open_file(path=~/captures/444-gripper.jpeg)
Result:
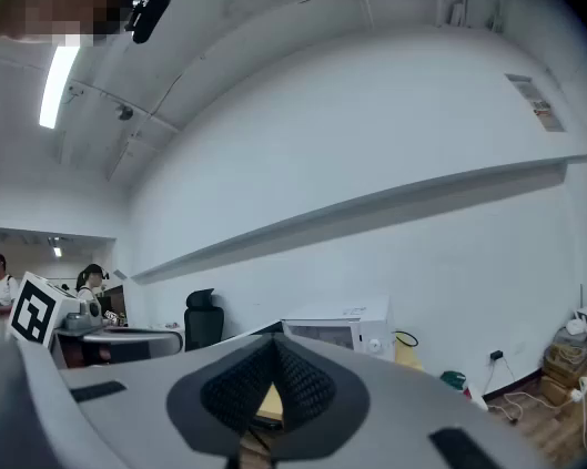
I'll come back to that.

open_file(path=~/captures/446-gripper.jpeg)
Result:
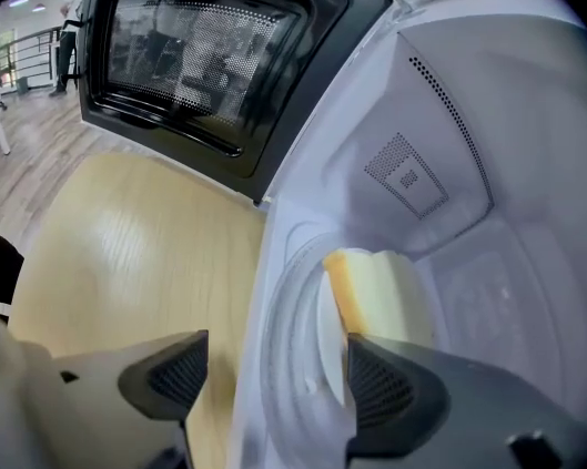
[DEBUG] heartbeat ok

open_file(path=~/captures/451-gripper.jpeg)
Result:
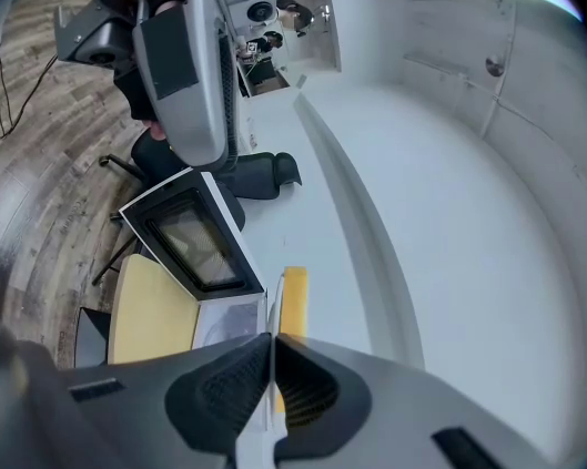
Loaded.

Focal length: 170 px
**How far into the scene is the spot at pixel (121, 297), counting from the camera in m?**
Estimated at 0.24 meters.

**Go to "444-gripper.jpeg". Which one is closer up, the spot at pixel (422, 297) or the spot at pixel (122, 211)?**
The spot at pixel (422, 297) is closer.

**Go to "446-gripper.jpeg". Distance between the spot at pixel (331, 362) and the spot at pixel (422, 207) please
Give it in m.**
~0.24 meters

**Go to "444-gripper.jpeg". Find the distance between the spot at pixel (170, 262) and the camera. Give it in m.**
Depth: 1.48 meters.

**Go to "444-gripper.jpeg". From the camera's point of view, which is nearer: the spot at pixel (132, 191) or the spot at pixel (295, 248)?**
The spot at pixel (295, 248) is in front.

